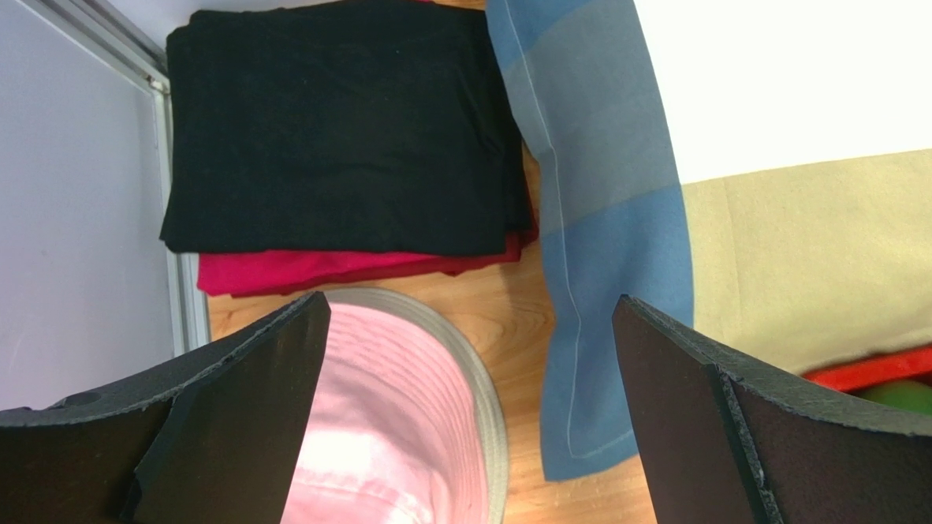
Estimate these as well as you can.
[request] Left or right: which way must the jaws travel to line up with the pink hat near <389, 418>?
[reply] Left.
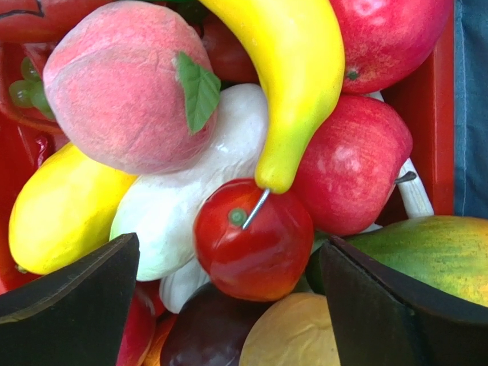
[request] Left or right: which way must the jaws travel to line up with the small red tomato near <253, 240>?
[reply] Right.
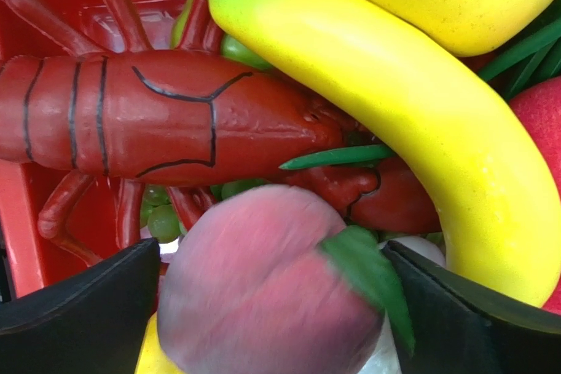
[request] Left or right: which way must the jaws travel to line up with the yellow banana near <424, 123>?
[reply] Right.
